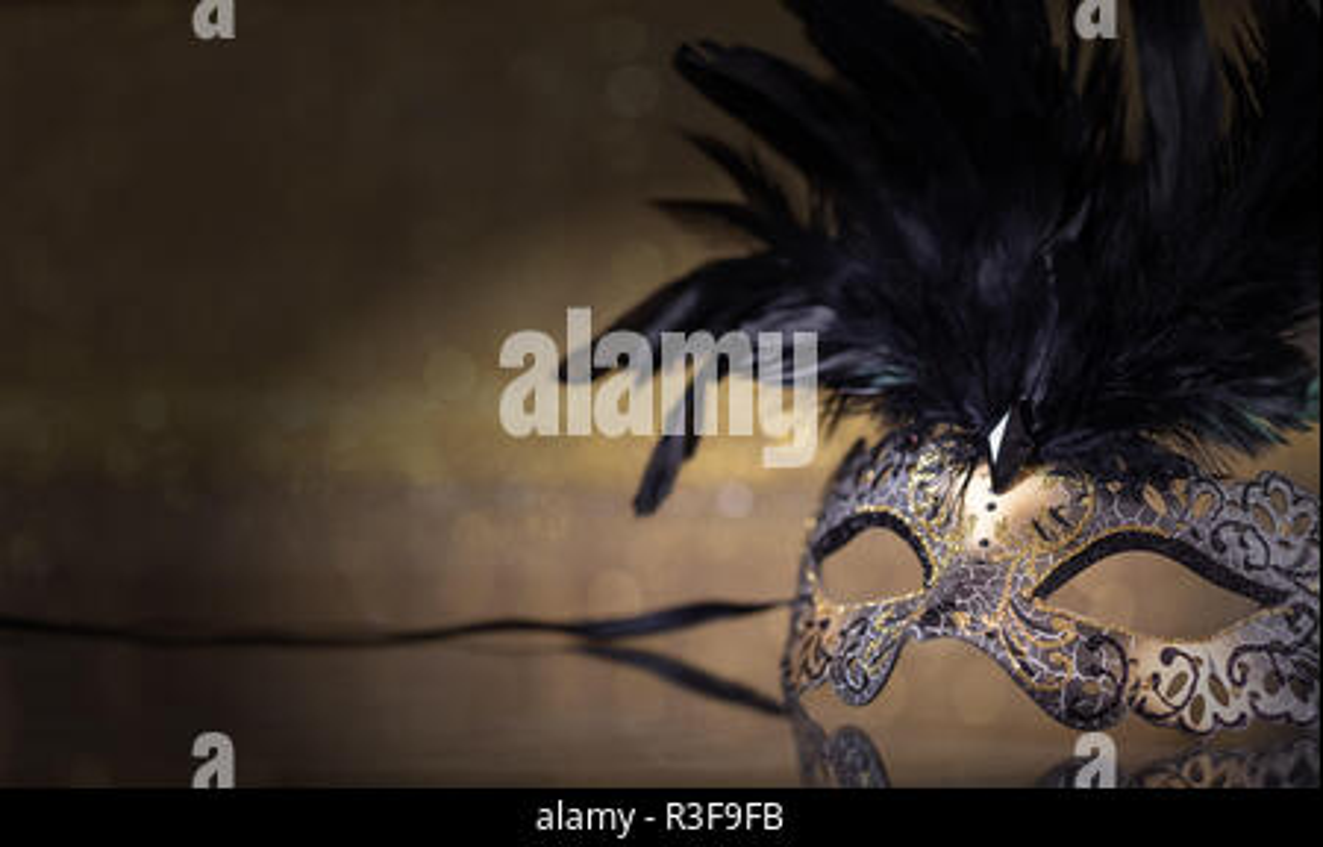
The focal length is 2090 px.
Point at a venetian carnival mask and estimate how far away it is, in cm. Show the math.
Position in the image: (1042, 557)
Opposite edges: (807, 557), (1312, 616)
Span in the image = sqrt((1312 - 807)**2 + (616 - 557)**2) = 508 px
Real span ~ 13.4 cm
Depth = focal length * real span / span in the image = 2090 * 13.4 / 508 = 55.1 cm
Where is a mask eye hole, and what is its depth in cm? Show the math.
Position in the image: (1151, 598)
Opposite edges: (1059, 586), (1256, 610)
Span in the image = sqrt((1256 - 1059)**2 + (610 - 586)**2) = 198 px
Real span ~ 6.9 cm
Depth = focal length * real span / span in the image = 2090 * 6.9 / 198 = 72.8 cm
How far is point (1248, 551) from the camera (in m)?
0.544
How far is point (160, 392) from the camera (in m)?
0.798
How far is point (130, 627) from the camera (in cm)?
78.3
